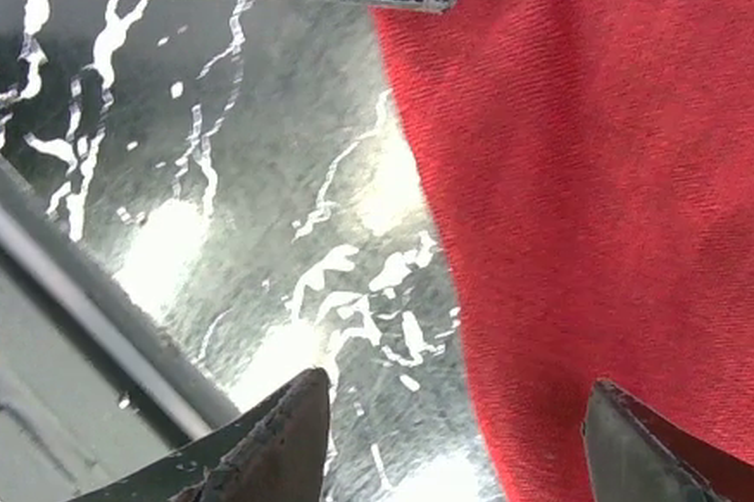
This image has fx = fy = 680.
Are the gripper and the red fabric near 701,107 aligned to within 0.046 m? Nope
How far forward along the gripper's axis does the red fabric near 701,107 sit relative to the gripper's fingertips? Give it in m. Leave out the unit. 0.049
